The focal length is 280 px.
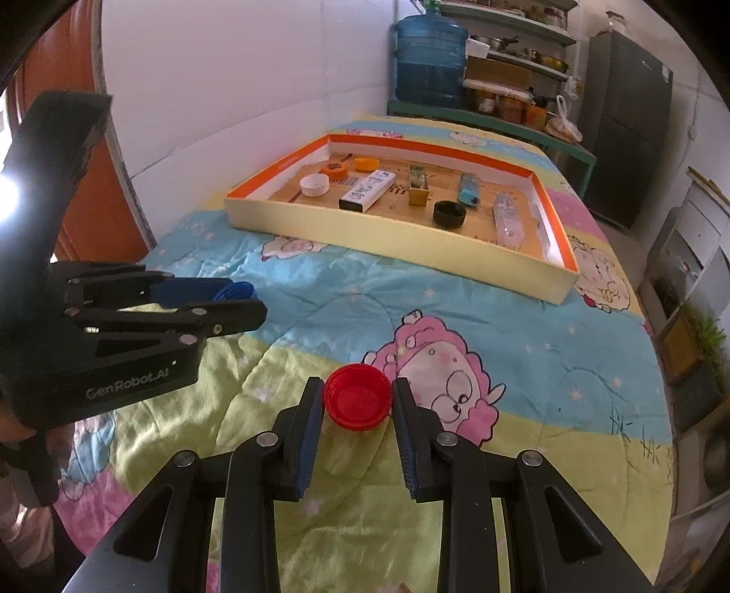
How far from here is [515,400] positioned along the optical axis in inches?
5.23

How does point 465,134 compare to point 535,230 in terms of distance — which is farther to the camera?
point 465,134

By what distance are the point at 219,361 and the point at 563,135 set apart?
1.19 metres

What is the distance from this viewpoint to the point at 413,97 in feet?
2.64

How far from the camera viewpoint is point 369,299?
0.18 meters

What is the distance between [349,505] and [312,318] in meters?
0.11

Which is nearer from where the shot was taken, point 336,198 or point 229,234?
point 229,234

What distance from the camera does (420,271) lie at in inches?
7.71

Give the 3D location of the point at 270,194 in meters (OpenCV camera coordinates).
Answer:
(-0.098, -0.129, 0.279)

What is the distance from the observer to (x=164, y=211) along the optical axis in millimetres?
246

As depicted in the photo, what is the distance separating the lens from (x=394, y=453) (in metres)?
0.12

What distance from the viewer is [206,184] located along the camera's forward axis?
0.955 feet

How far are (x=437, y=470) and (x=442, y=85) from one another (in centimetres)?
112.9

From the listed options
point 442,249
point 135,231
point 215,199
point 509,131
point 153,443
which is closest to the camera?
point 153,443

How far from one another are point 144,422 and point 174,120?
300mm

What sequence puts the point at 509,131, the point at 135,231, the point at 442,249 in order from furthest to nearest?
the point at 509,131 > the point at 135,231 > the point at 442,249

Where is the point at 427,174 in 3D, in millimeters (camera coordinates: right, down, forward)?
(85, -173, 316)

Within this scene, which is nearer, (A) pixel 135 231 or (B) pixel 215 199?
(A) pixel 135 231

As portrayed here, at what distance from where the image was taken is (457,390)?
139 millimetres

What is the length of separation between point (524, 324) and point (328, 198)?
214mm

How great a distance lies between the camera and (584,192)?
745 mm

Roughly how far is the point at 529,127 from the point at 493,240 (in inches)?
37.44

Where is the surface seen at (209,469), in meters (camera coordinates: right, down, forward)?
(-0.042, 0.044, 0.062)
